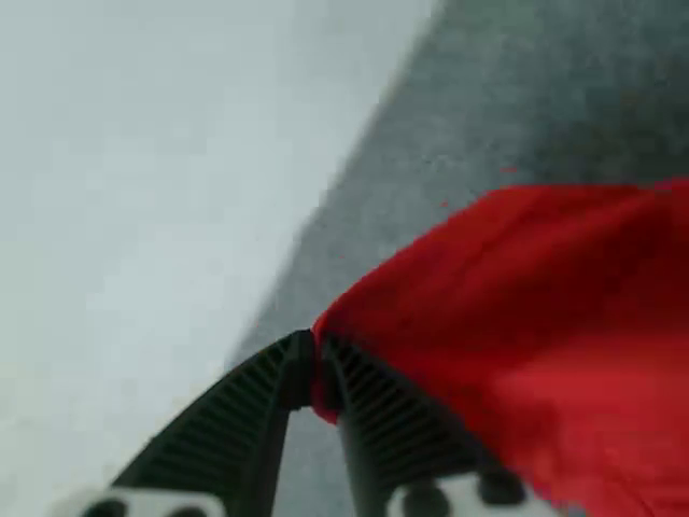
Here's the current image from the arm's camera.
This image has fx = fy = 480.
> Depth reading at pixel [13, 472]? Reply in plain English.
The z-distance from the camera to pixel [13, 472] is 18.0in.
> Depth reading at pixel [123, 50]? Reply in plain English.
Along the camera's viewing axis, pixel [123, 50] is 13.8in out.
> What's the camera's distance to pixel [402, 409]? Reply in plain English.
The depth of pixel [402, 409] is 3.9in.
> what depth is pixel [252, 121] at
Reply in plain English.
The depth of pixel [252, 121] is 14.8in.
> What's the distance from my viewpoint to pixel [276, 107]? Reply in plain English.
Pixel [276, 107] appears at a camera distance of 14.7in.
